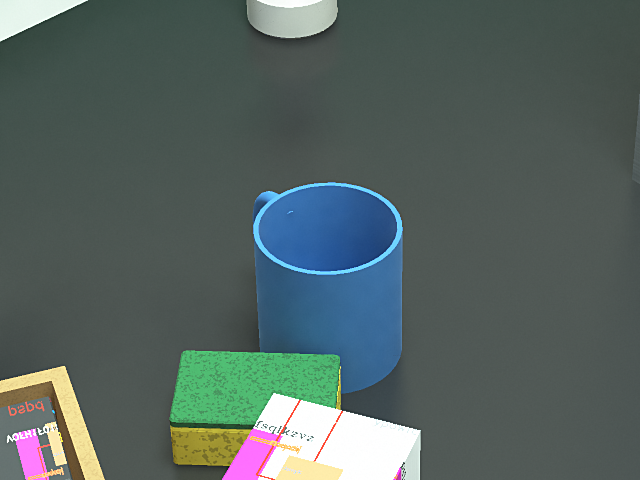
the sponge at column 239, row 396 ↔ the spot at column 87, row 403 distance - 0.4 feet
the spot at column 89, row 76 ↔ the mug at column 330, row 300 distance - 1.3 feet
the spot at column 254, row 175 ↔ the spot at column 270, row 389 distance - 0.9 feet
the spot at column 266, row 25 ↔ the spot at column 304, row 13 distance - 0.1 feet
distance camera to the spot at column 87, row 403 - 3.9 feet
